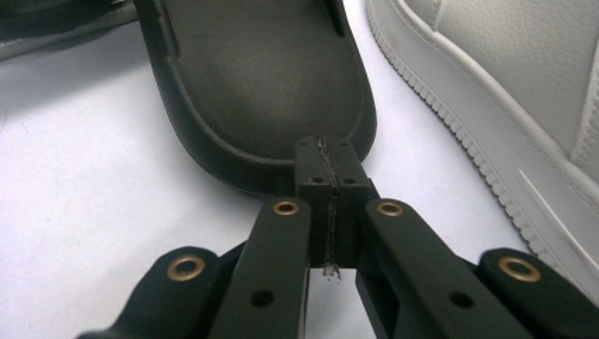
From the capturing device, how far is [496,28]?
4.83 inches

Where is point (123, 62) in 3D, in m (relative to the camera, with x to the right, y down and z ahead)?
(-0.094, -0.057, 0.162)

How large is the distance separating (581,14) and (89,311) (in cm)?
18.7

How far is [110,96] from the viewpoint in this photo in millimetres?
149

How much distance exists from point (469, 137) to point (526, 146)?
3.0cm

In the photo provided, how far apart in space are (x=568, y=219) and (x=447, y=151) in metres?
0.06

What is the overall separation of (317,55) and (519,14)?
8.1cm

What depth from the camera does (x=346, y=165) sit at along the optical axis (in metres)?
0.09

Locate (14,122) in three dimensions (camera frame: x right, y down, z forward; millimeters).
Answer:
(-128, -21, 137)

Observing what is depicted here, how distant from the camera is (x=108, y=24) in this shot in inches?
6.78

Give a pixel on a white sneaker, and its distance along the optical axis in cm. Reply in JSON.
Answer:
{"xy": [509, 85], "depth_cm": 11.8}

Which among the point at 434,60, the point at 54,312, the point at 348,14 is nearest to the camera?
the point at 54,312

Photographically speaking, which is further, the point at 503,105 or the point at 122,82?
the point at 122,82

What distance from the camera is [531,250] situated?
0.421 feet

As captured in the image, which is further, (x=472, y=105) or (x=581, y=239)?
(x=472, y=105)

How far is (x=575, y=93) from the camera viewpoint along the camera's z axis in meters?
0.10

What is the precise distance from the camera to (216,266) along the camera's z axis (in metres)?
0.06

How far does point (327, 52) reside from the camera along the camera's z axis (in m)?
0.15
